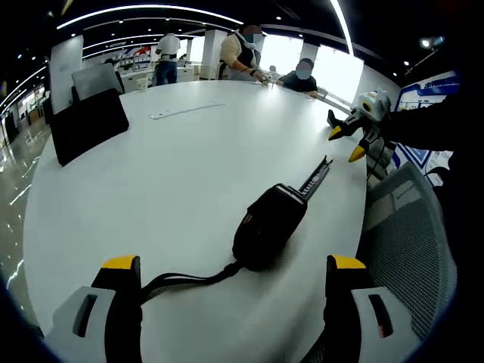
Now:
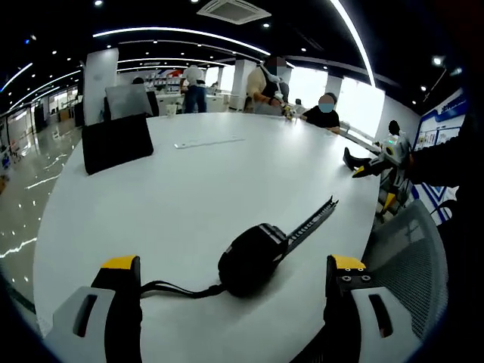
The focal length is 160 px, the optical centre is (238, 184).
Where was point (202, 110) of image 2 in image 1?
[173, 82]
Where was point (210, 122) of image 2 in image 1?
[185, 90]
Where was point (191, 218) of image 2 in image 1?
[184, 191]
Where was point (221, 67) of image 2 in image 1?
[190, 39]
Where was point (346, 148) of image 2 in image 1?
[330, 110]
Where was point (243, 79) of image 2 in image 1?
[214, 49]
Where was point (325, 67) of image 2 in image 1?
[300, 35]
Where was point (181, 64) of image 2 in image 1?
[149, 41]
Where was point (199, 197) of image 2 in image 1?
[188, 165]
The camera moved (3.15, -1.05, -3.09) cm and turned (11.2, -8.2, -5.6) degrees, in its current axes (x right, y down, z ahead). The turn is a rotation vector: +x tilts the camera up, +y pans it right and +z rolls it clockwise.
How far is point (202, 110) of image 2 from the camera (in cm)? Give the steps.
Same point in image 1: (173, 82)
Lens distortion: too large to triangulate
Depth: about 245.9 cm
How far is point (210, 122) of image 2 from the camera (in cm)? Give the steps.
Same point in image 1: (185, 90)
Lens distortion: too large to triangulate
Depth: about 86.0 cm
